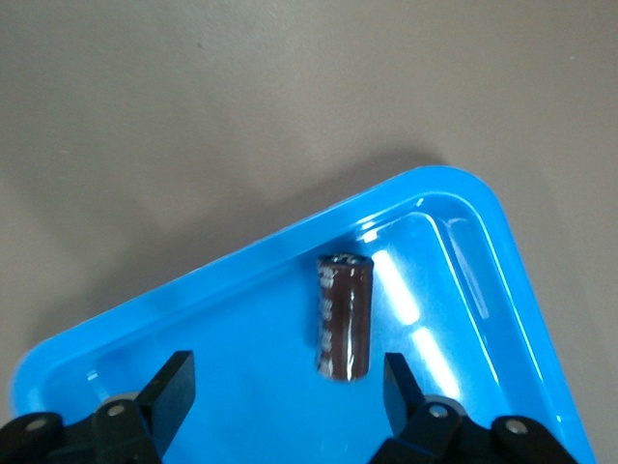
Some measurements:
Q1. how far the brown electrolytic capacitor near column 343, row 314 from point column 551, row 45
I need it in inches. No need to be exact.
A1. 7 in

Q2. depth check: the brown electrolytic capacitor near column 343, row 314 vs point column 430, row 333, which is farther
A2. Point column 430, row 333

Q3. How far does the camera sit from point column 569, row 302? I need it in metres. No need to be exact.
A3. 0.22 m

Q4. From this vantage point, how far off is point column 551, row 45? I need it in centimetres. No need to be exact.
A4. 20 cm

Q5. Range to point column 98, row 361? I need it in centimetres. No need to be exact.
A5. 20 cm

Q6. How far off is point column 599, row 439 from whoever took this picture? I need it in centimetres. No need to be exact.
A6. 23 cm

